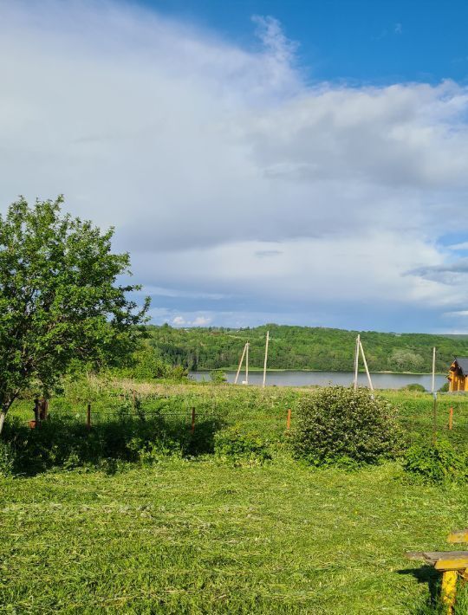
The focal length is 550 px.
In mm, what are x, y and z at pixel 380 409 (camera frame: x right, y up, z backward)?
(4190, -2922, -15742)

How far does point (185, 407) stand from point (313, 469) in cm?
1381

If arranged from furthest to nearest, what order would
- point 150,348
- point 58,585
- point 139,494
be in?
1. point 150,348
2. point 139,494
3. point 58,585

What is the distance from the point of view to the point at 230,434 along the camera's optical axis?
51.5 feet

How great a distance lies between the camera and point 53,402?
90.3 ft

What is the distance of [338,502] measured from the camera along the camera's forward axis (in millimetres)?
10914

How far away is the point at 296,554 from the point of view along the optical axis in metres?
7.40

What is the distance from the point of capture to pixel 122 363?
44.1 feet

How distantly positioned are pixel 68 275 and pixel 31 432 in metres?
4.63

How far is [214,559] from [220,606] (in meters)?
1.35

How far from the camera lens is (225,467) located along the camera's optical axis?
14.6 metres

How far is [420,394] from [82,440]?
3487 cm

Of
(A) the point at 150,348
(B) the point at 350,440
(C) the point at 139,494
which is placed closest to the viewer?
(C) the point at 139,494

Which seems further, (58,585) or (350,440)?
(350,440)

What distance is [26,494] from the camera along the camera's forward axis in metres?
10.5

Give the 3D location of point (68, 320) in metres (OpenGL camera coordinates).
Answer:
(-3.79, -0.31, -12.54)

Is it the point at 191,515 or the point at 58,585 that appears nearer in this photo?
the point at 58,585

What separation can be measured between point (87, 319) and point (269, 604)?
805 cm

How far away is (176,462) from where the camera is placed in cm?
1465

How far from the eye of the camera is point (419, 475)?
1269 cm

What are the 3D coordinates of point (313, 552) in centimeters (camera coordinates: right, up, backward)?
(109, -337, -756)

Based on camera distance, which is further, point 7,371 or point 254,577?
point 7,371

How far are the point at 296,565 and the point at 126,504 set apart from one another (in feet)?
13.2
